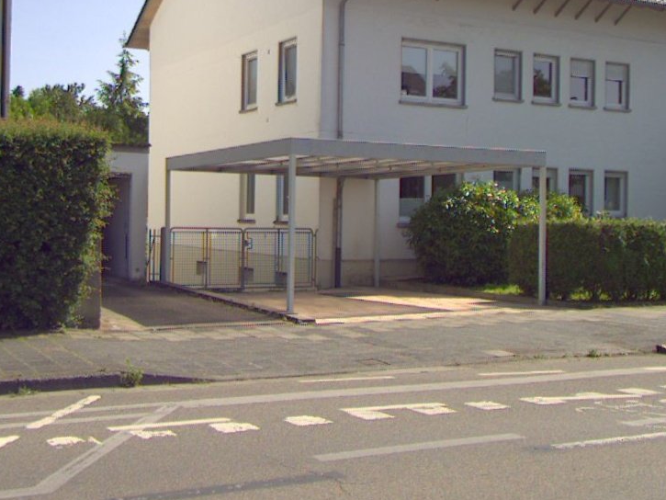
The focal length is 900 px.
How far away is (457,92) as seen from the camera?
22303mm

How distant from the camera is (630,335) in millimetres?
12401

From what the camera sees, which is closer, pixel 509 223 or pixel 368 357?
pixel 368 357

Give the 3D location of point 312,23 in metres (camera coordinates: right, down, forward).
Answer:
(-0.47, -4.85, 20.08)

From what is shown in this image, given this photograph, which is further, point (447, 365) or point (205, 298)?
point (205, 298)

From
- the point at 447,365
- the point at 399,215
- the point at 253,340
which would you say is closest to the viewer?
the point at 447,365

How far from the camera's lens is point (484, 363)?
375 inches

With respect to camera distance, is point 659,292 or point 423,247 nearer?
point 659,292

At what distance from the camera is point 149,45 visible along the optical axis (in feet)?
93.5

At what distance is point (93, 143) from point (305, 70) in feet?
33.8

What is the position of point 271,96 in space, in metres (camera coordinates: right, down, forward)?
(-1.52, -3.57, 21.72)

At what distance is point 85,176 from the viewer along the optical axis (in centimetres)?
1064

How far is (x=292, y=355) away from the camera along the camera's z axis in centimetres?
979

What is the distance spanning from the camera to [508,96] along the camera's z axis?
2305 cm

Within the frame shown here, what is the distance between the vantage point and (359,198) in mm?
20808

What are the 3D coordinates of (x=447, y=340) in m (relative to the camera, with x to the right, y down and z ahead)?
(1.32, 1.02, 11.10)

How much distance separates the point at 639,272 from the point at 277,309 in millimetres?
7534

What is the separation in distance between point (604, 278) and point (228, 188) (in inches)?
407

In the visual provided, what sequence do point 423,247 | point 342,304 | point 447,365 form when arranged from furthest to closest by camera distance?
point 423,247, point 342,304, point 447,365

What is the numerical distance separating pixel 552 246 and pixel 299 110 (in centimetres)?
671

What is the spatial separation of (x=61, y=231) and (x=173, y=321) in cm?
186

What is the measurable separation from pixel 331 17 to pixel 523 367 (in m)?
12.5

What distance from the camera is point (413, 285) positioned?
18265 mm
